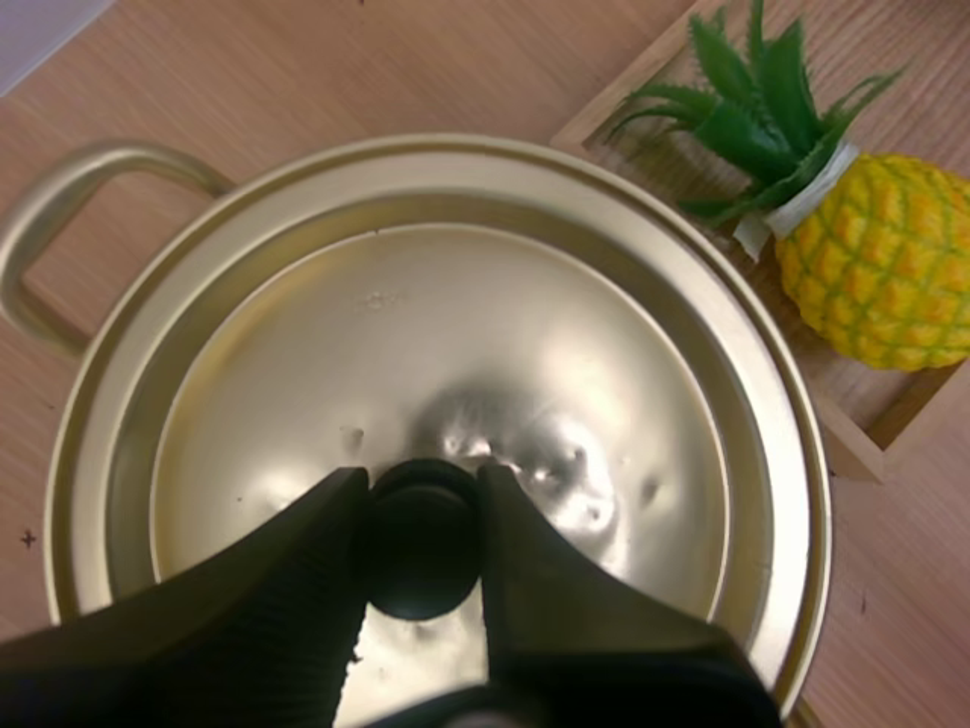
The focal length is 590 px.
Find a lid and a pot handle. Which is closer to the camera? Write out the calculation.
Lid: pixel (470, 302), depth ≈ 14.4 cm
Pot handle: pixel (55, 197), depth ≈ 11.5 cm
Compare the depths: 11.5 < 14.4
Closer to the camera: pot handle
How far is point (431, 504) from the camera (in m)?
0.117
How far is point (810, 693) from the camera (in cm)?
21.3
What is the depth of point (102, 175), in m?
0.117
